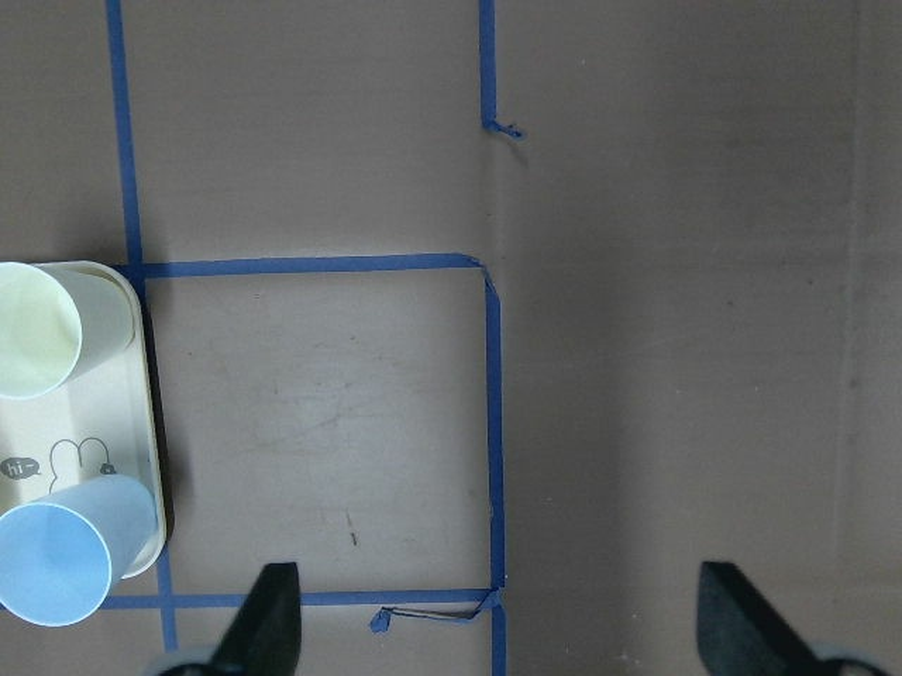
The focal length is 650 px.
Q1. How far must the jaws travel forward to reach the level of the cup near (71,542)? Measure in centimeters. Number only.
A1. 26.7

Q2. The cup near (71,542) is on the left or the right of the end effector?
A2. left

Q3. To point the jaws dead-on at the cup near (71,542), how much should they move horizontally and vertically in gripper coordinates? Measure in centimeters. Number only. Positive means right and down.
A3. [-27.3, 11.0]

